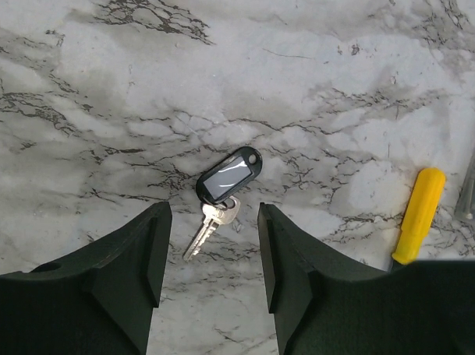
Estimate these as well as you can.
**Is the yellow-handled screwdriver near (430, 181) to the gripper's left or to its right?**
right

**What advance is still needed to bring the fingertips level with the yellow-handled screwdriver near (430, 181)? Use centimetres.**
6.8 cm

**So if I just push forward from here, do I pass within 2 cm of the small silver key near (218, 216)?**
no

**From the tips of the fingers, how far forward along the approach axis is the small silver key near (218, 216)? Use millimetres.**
25 mm

